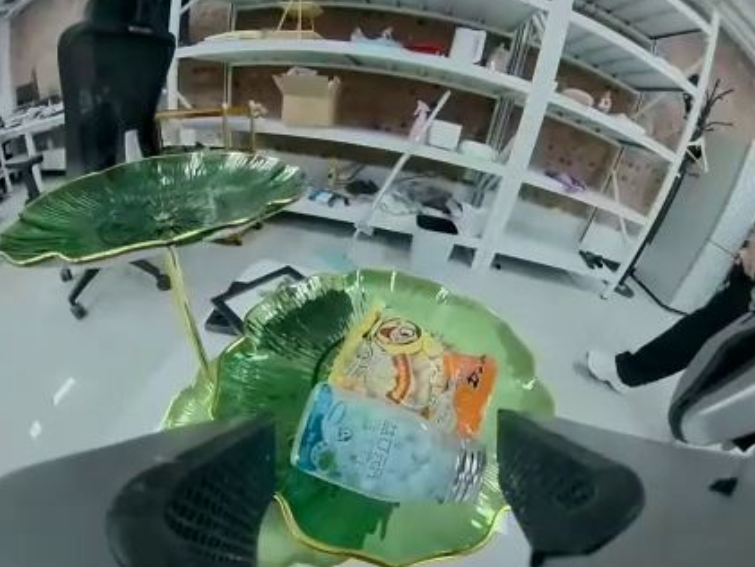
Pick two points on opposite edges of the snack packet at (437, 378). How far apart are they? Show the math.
Real size ≈ 9.7 cm
Opposite edges: (347, 341), (488, 399)
Size in the image = √((488 - 347)² + (399 - 341)²) = 152 px
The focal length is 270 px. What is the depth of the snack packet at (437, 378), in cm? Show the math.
Depth = focal length · real size / size in the image = 270 · 9.7 / 152 = 17.2 cm
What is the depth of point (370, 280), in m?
0.222
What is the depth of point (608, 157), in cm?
163.1
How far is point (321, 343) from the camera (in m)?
0.169
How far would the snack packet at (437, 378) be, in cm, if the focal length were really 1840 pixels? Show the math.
Depth = focal length · real size / size in the image = 1840 · 9.7 / 152 = 117.4 cm
